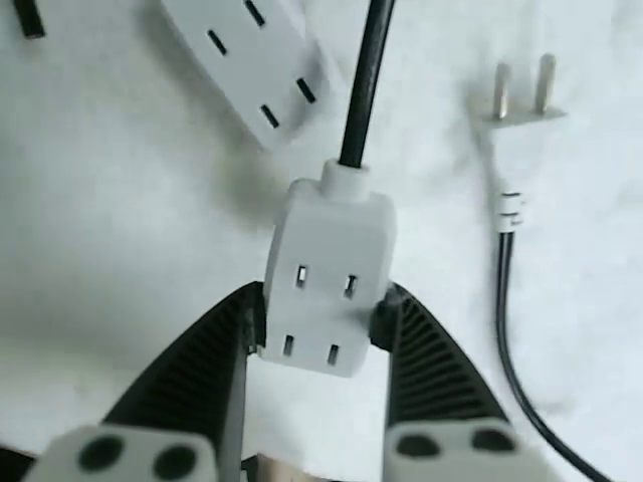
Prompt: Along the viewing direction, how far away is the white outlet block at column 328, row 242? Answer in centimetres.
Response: 11.8cm, roughly.

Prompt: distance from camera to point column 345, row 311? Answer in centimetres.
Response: It's about 12.4cm away.

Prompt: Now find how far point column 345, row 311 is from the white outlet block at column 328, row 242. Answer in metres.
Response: I'd say 0.020m.

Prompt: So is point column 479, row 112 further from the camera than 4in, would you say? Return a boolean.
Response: True

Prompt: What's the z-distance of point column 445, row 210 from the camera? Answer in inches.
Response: Roughly 6.4in from the viewpoint.

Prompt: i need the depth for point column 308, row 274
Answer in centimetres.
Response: It's 12.1cm away.

